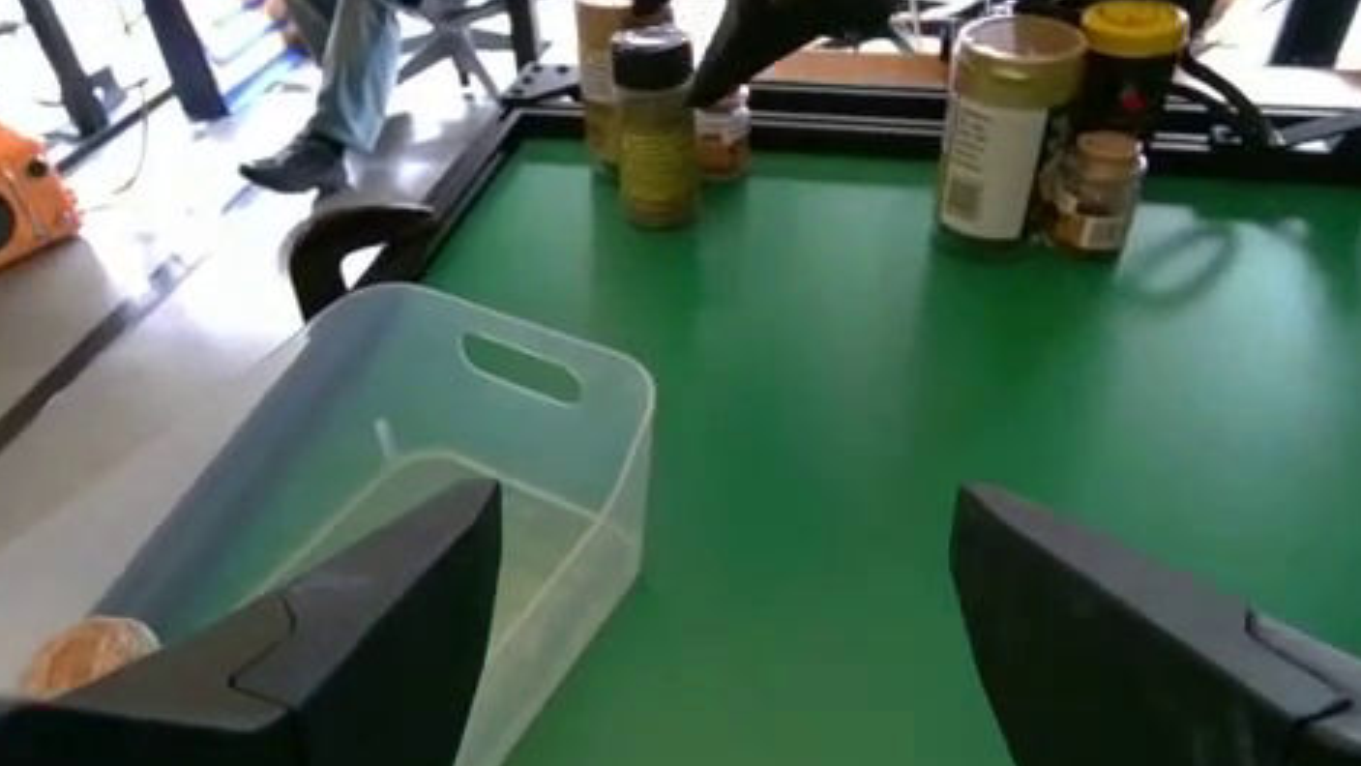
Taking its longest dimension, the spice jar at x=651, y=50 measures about eleven centimetres.
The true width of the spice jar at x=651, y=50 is four centimetres.
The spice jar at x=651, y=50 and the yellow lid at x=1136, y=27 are twenty-three centimetres apart.
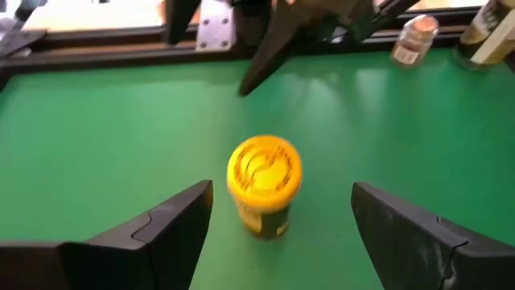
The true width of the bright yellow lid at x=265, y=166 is four centimetres.
